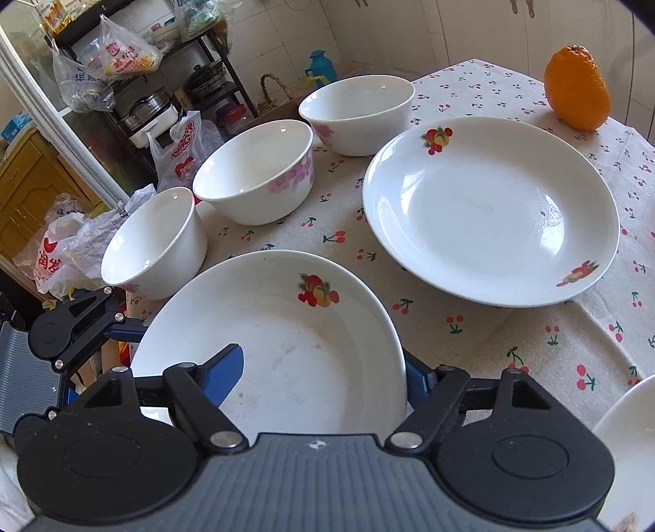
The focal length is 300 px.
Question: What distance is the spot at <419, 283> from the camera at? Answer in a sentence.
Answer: The z-distance from the camera to the spot at <419, 283> is 183 mm.

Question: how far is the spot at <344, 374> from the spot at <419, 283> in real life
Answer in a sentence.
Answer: The segment joining the spot at <419, 283> and the spot at <344, 374> has a length of 78 mm.

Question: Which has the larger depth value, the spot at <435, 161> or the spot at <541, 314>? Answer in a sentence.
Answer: Of the pair the spot at <435, 161> and the spot at <541, 314>, the one farther out is the spot at <435, 161>.

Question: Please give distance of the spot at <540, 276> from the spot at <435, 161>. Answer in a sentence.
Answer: The distance of the spot at <540, 276> from the spot at <435, 161> is about 127 mm.

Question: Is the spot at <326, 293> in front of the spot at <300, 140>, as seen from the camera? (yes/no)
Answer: Yes

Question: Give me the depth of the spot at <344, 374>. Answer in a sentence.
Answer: The range from the camera to the spot at <344, 374> is 142 mm.

